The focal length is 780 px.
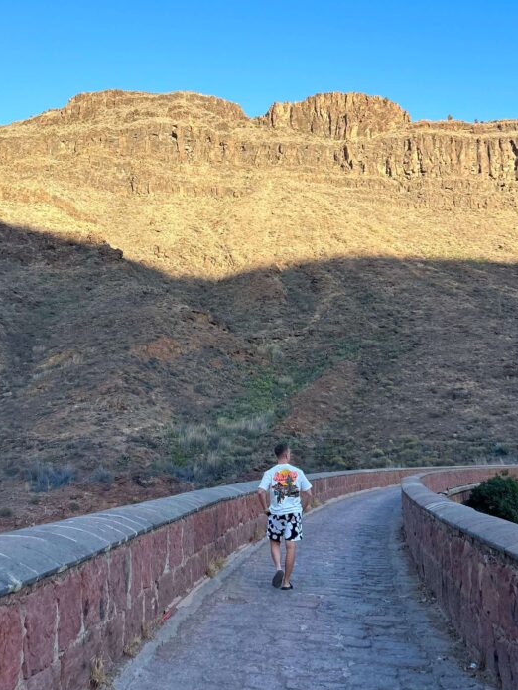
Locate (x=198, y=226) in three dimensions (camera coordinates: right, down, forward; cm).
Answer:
(-508, -999, 6498)

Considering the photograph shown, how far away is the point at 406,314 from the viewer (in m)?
49.8

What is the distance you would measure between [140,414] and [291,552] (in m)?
25.3

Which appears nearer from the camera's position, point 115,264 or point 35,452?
point 35,452

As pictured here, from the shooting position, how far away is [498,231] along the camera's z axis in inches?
2646

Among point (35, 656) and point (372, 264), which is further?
point (372, 264)

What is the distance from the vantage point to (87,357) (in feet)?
127

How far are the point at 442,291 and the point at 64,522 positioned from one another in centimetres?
4964

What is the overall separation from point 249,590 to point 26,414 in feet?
87.2

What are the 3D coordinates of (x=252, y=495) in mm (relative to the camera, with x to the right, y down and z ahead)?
(-106, 2343, 12343)

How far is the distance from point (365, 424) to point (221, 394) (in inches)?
292

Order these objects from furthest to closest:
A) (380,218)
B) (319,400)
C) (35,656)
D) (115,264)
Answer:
(380,218) → (115,264) → (319,400) → (35,656)

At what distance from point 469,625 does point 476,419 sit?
31615mm

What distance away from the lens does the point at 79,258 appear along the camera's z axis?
55023 mm

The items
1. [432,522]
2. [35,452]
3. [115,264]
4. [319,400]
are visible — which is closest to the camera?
[432,522]

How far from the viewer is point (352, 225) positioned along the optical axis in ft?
211

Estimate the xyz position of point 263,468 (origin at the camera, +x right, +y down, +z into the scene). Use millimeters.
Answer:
(162, 4746, 30598)

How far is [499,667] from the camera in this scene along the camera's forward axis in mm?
5046

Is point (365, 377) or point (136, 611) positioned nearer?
point (136, 611)

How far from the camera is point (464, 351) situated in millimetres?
43826

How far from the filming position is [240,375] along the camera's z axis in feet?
141

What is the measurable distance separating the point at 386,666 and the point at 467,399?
34.0m

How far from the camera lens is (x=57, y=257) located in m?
55.1
